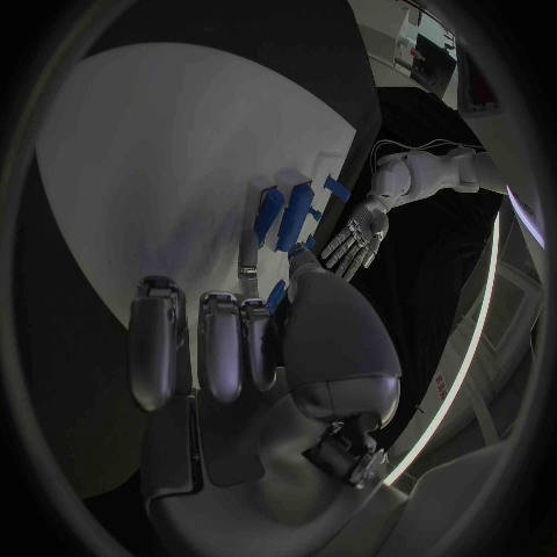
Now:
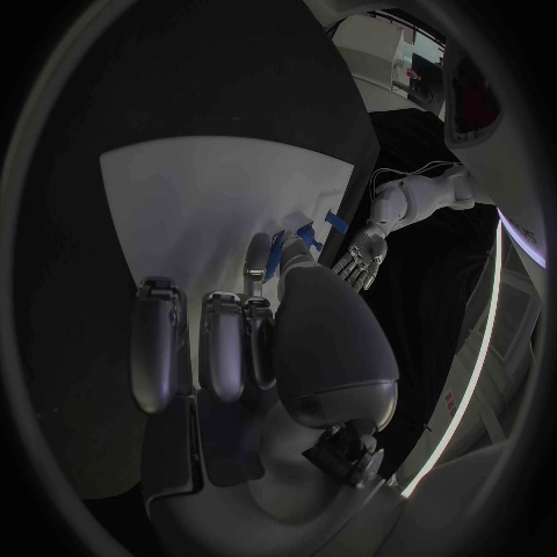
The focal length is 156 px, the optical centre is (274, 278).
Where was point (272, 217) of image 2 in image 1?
[262, 170]
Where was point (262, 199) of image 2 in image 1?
[250, 143]
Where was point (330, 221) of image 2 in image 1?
[329, 187]
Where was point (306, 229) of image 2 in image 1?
[304, 187]
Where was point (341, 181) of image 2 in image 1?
[343, 145]
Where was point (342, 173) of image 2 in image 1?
[344, 136]
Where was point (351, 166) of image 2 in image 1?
[353, 130]
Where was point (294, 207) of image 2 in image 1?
[290, 162]
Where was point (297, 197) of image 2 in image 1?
[294, 151]
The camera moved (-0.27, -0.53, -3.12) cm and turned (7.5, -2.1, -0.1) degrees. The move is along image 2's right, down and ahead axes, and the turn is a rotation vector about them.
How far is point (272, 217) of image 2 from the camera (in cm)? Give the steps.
Same point in image 1: (262, 170)
Lens distortion: too large to triangulate
Depth by eye ≈ 16.0 cm
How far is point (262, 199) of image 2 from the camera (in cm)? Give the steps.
Same point in image 1: (250, 143)
Lens distortion: too large to triangulate
Depth by eye ≈ 13.5 cm
